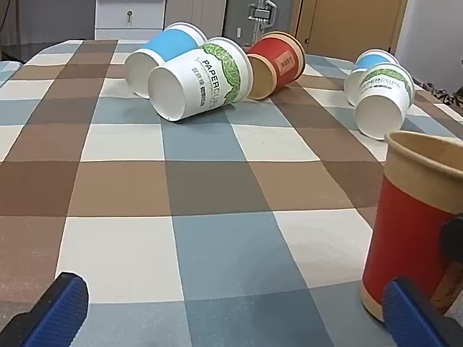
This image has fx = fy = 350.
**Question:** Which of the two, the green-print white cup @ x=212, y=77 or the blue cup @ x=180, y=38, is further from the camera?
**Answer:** The blue cup sits farther back.

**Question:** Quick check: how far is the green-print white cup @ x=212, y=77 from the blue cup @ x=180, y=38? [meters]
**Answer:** approx 0.091 meters

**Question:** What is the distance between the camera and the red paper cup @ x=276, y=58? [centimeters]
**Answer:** Approximately 38.9 centimeters.

